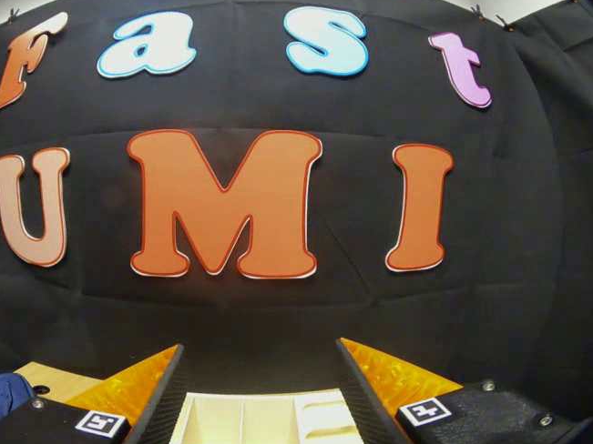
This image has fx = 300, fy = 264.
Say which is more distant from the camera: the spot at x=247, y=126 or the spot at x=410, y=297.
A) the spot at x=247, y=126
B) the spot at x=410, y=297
B
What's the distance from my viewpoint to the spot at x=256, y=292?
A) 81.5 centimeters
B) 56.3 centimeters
B
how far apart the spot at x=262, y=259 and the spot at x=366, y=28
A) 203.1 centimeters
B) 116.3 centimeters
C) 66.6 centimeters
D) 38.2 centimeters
C
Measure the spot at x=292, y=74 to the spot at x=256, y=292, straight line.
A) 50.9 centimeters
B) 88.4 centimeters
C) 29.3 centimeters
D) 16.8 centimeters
A
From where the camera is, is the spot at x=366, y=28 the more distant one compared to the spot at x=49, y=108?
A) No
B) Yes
B
